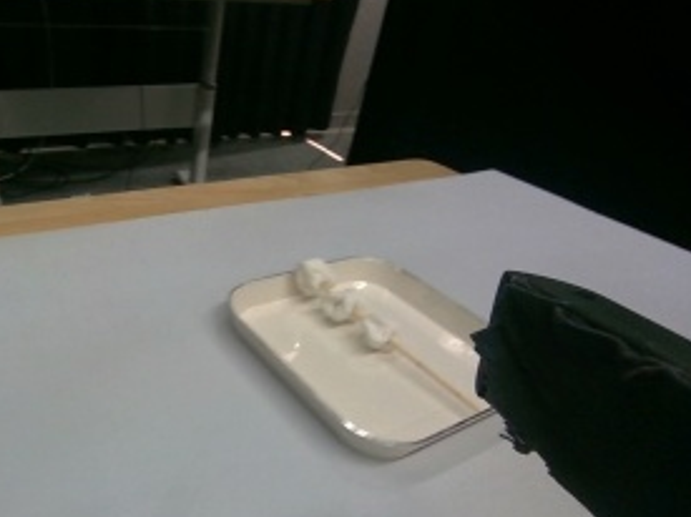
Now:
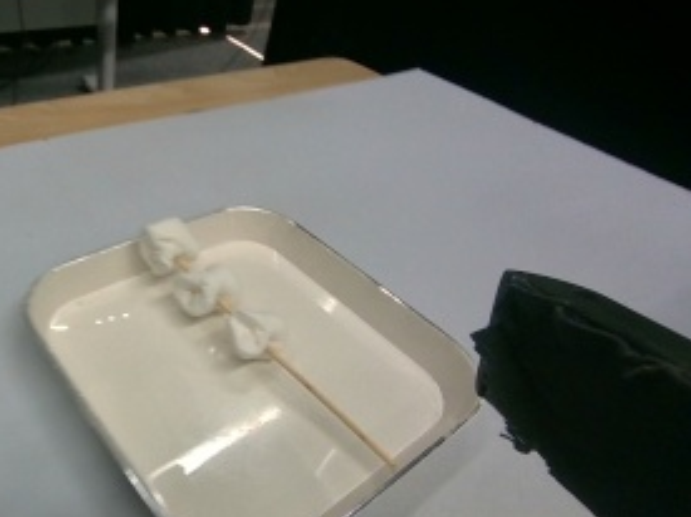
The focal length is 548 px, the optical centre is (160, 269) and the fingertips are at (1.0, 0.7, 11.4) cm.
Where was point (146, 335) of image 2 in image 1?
[303, 332]
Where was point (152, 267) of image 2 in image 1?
[303, 290]
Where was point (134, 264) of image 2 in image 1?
[290, 289]
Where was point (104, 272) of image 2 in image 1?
[271, 292]
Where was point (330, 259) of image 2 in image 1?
[429, 294]
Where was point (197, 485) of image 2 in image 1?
[351, 410]
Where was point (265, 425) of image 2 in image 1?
[389, 386]
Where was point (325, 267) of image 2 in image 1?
[425, 299]
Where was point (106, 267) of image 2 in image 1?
[272, 289]
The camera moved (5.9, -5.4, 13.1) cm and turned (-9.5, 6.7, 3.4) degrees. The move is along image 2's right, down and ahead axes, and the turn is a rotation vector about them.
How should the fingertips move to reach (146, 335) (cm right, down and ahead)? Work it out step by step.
Match in image 1: (303, 332)
Lens distortion: small
Without the rotation = (303, 332) rotated by (9.5, -6.7, -3.4) degrees = (236, 234)
Disparity in y = 234 - 335 = -101 px
Pixels from centre = 234 - 269 = -35 px
Depth = (focal length * move down - pixels from centre * move ahead) / disparity = (548 * (-5.4) - (-35) * 13.1) / (-101) = (-2959.2 - (-458.5)) / (-101) = -2500.7 / (-101) = 24.8 cm
Right of the camera = (x - centre x) * depth / focal length = (146 - 160) * 24.8 / 548 = -0.6 cm
Down from the camera = (y - centre y) * depth / focal length = (335 - 269) * 24.8 / 548 = 3.0 cm
Offset = (right, down, depth) - fingertips = (-0.6, 3.0, 24.8) - (1.0, 0.7, 11.4) = (-1.6, 2.3, 13.4) cm
Between the fingers? no
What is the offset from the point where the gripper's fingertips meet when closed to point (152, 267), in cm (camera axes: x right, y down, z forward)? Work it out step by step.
Match in image 1: (303, 290)
Lens distortion: small
Without the rotation = (303, 290) rotated by (9.5, -6.7, -3.4) degrees = (235, 193)
Disparity in x = 235 - 152 = 83 px
Pixels from centre = 235 - 160 = 75 px
Depth = (focal length * move right - pixels from centre * move ahead) / disparity = (548 * 5.9 - 75 * 13.1) / 83 = (3233.2 - 982.5) / 83 = 2250.7 / 83 = 27.1 cm
Right of the camera = (x - centre x) * depth / focal length = (152 - 160) * 27.1 / 548 = -0.4 cm
Down from the camera = (y - centre y) * depth / focal length = (267 - 269) * 27.1 / 548 = -0.1 cm
Offset = (right, down, depth) - fingertips = (-0.4, -0.1, 27.1) - (1.0, 0.7, 11.4) = (-1.4, -0.8, 15.7) cm
Between the fingers? no
